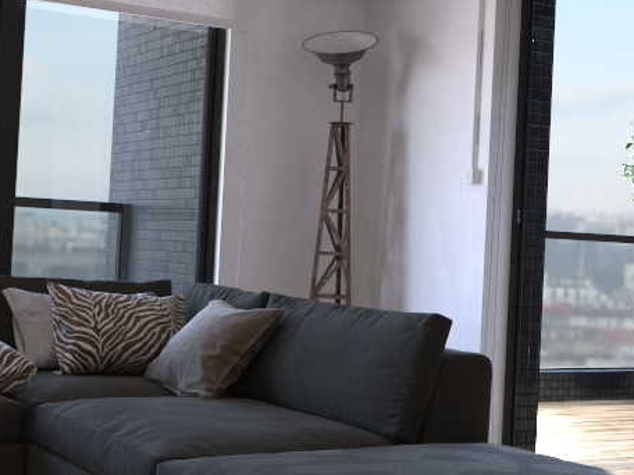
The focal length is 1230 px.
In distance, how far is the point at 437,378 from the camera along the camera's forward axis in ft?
10.9

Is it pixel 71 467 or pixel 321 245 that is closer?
pixel 71 467

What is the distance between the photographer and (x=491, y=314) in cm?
491

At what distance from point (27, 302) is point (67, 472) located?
1092 mm

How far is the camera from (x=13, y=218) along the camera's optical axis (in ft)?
16.4

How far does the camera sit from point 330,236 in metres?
5.45

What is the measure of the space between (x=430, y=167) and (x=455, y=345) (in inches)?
30.4

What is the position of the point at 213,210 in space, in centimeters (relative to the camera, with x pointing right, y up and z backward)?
(-45, 12, -544)

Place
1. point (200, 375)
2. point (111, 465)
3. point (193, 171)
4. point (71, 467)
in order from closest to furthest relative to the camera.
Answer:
point (111, 465) → point (71, 467) → point (200, 375) → point (193, 171)

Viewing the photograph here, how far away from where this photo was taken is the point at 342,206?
17.9 feet

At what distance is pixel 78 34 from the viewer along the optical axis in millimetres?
5153

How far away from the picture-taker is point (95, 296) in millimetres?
4306

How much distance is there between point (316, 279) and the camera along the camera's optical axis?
538cm

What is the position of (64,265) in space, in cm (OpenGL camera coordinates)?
(-105, -12, -514)

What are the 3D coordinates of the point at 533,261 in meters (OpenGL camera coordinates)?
(0.88, -0.10, -5.01)

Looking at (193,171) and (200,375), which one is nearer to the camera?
(200,375)

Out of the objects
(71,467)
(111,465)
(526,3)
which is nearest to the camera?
(111,465)

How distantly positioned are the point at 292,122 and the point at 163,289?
118 cm

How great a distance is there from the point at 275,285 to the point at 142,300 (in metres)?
1.24

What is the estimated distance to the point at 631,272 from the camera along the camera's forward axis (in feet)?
26.7

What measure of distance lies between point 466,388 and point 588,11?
41320mm

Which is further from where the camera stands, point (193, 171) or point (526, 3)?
point (193, 171)

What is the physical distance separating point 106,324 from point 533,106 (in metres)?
1.96
